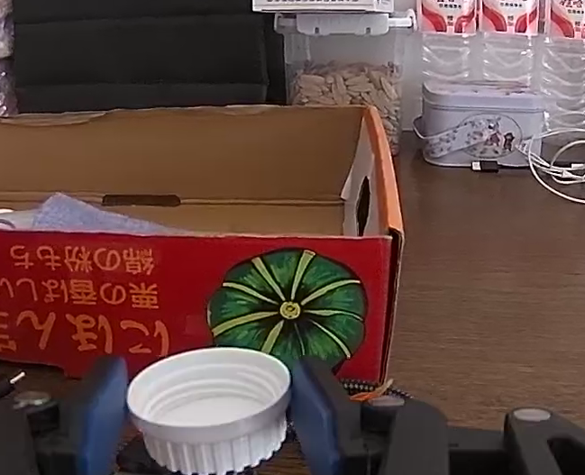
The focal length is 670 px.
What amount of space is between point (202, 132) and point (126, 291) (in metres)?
0.226

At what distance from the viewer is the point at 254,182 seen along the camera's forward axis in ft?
1.528

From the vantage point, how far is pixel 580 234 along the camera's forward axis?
41.9 cm

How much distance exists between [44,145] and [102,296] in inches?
10.10

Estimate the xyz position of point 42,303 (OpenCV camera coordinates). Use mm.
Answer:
(-99, 27, 255)

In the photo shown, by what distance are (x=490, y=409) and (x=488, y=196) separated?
0.266 m

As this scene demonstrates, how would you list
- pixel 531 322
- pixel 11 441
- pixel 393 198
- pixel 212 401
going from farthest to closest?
pixel 531 322, pixel 393 198, pixel 212 401, pixel 11 441

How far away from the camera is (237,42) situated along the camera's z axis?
0.573 metres

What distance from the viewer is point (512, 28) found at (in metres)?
0.591

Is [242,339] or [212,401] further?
[242,339]

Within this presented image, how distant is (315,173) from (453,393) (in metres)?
0.227

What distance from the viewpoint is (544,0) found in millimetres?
586

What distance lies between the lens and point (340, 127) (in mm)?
447

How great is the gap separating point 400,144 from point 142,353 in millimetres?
407

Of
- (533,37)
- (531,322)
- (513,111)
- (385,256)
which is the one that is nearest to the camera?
(385,256)

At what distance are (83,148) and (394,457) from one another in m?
0.426

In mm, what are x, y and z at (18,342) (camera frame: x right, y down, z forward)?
(-114, 45, 264)

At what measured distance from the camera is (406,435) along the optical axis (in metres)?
0.088

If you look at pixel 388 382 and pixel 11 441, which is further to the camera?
pixel 388 382

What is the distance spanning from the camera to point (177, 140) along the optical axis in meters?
0.457

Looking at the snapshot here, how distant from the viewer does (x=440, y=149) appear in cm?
55.7

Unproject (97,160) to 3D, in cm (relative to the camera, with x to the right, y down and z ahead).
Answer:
(-14.0, -5.5, 46.7)
